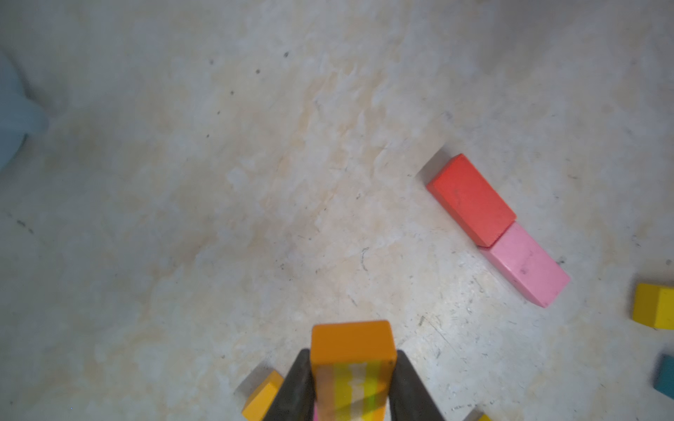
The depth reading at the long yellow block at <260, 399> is 15.9 centimeters.
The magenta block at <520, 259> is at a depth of 16.4 centimeters.
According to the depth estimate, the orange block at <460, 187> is 15.9 centimeters from the camera.
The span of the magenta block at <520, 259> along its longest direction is 5.8 centimeters.
